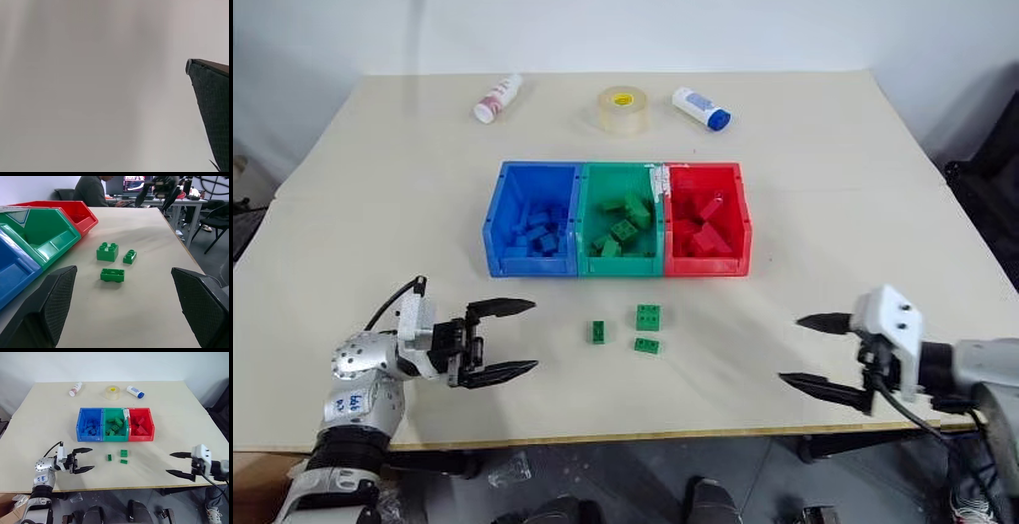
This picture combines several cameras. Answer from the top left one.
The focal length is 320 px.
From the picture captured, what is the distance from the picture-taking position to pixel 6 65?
0.183 metres

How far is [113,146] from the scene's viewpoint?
0.574 ft

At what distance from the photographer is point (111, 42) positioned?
0.197m

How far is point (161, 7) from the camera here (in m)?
0.209

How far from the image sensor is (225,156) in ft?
0.291

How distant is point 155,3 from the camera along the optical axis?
0.210 metres

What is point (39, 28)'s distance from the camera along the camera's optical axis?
0.195 metres

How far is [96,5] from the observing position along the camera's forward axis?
20.5cm

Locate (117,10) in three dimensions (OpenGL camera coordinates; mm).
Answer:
(2, 49, -205)

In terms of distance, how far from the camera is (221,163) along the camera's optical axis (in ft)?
0.301

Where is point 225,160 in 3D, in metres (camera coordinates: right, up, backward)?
(0.028, -0.019, -0.089)
